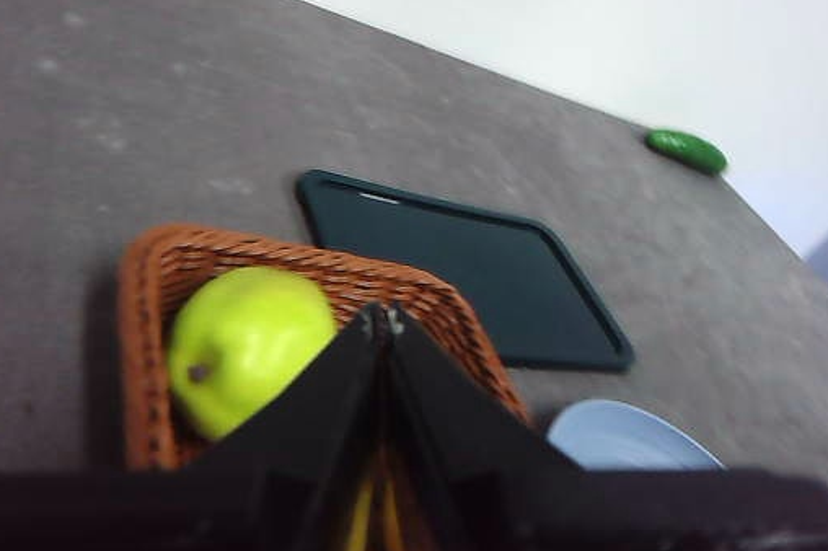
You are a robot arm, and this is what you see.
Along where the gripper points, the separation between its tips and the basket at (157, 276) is 6 inches.
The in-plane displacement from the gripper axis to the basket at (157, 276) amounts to 4 inches to the left and 3 inches down.
